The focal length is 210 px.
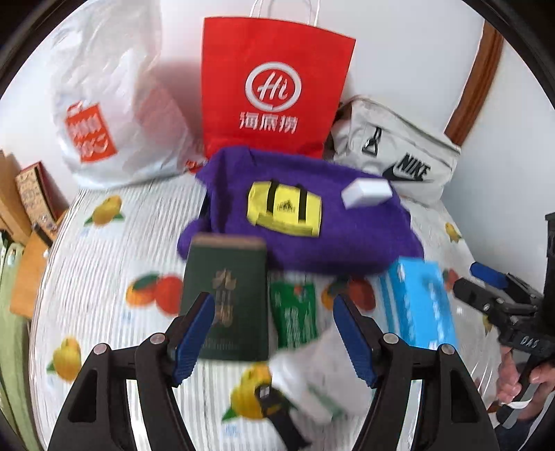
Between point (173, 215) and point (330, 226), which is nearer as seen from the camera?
point (173, 215)

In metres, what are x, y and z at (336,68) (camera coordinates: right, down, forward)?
(0.097, -0.266, 0.239)

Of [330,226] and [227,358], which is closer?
[227,358]

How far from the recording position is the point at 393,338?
0.070 m

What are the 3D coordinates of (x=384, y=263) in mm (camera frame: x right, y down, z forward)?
(152, 31, 262)

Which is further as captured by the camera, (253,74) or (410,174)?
(410,174)

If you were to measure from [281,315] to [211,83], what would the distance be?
34.4 cm

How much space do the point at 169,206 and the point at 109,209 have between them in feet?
0.369

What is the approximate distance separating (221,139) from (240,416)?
0.409 meters

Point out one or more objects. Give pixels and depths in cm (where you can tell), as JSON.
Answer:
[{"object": "fruit-print bedspread", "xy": [104, 271], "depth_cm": 22.1}, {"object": "light blue box", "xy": [420, 302], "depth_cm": 20.8}, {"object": "dark green box", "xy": [225, 295], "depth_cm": 17.6}, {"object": "white plastic bag", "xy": [104, 104]}, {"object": "red paper bag", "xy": [274, 90], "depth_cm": 26.9}, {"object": "green packet", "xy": [295, 312], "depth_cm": 23.6}]

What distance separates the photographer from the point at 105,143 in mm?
204

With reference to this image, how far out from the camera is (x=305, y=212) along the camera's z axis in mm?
301

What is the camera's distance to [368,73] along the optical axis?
0.342 meters

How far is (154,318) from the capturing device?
206 mm

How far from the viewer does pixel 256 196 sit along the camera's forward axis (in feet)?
0.955

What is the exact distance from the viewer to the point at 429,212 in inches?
16.65

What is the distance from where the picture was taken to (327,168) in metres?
0.376

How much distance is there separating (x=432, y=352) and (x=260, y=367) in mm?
182
